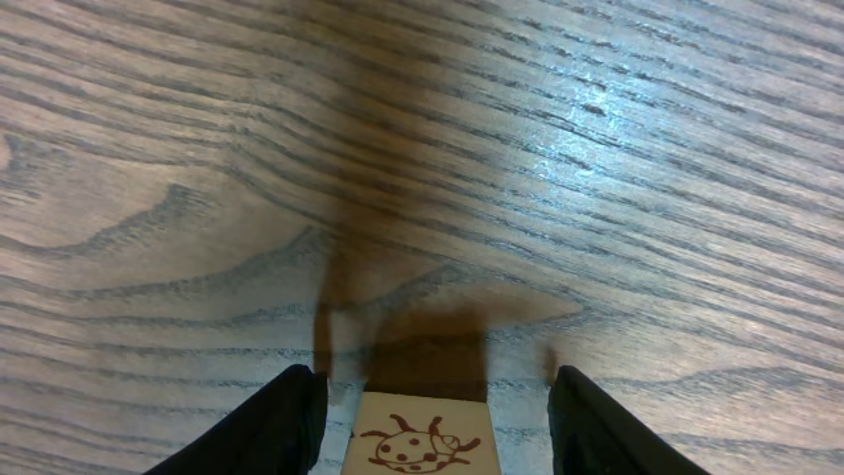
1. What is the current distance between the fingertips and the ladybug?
13 mm
